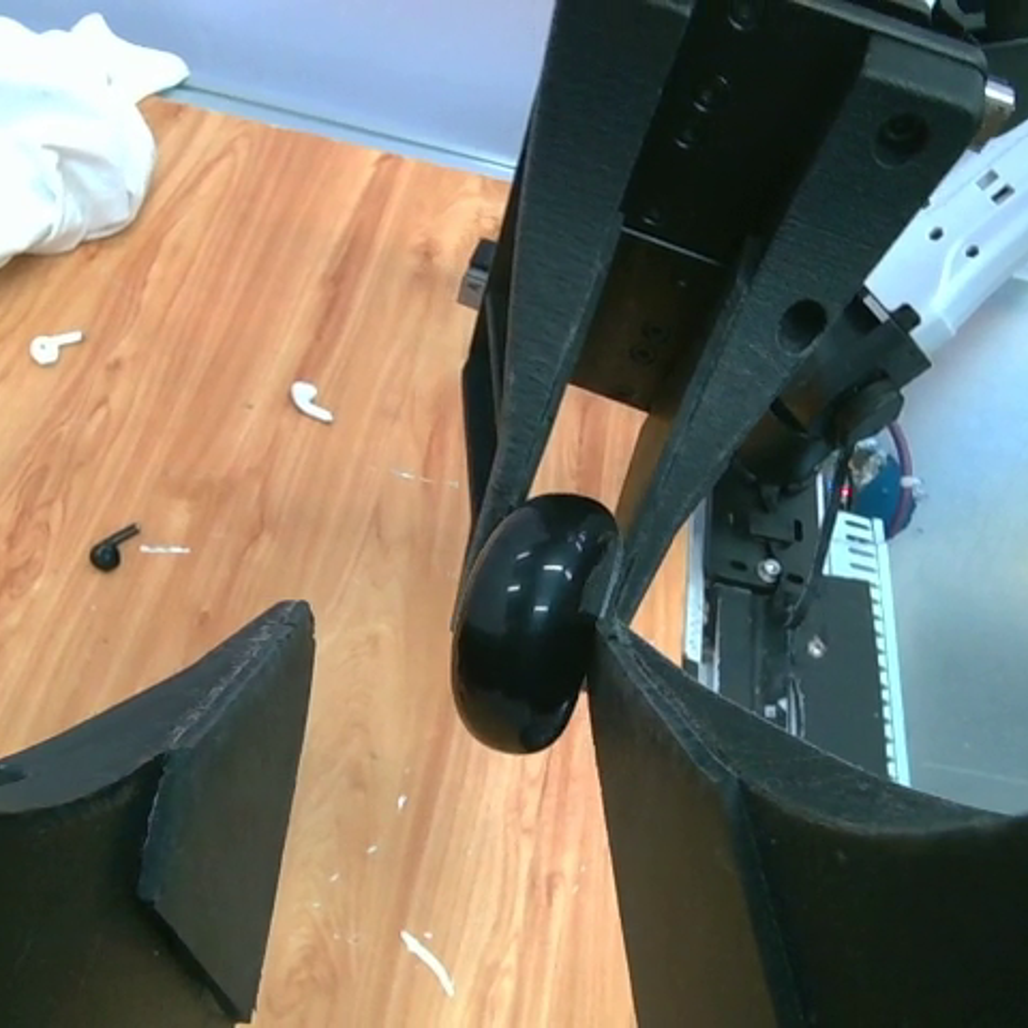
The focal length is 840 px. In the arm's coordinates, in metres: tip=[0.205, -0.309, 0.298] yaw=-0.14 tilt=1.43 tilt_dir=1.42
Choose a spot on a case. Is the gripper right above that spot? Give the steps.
Case: pixel (532, 622)
Where the gripper would land: (385, 878)
Error right in the picture ≈ 0.014 m
Error up in the picture ≈ -0.004 m
Picture right, in the arm's axes = (cos(yaw), sin(yaw)) = (cos(-0.14), sin(-0.14)) = (0.990, -0.140)
Picture up, in the arm's axes = (-sin(yaw), cos(yaw)) = (0.140, 0.990)
Move = error right · picture right + error up · picture up = 0.014 · (0.990, -0.140) + (-0.004) · (0.140, 0.990) = (0.013, -0.006) m
Target = tip + move = (0.205, -0.309) + (0.013, -0.006) = (0.218, -0.315) m
Distance to move = √(0.013² + (-0.006)²) = 0.014 m
Lined up (within 0.02 m)? 0.014 < 0.02, so yes
